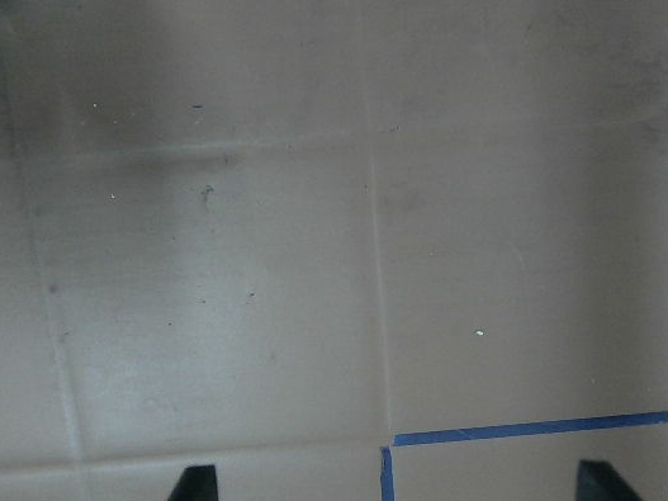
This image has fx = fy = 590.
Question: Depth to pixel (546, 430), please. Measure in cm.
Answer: Around 46.5 centimeters

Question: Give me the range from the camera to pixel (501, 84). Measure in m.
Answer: Around 0.419 meters

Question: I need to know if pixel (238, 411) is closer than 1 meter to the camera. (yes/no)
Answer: Yes

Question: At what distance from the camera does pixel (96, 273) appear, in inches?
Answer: Around 17.5 inches

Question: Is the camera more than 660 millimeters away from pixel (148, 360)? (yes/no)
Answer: No

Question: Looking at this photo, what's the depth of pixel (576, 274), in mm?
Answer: Around 442 millimeters

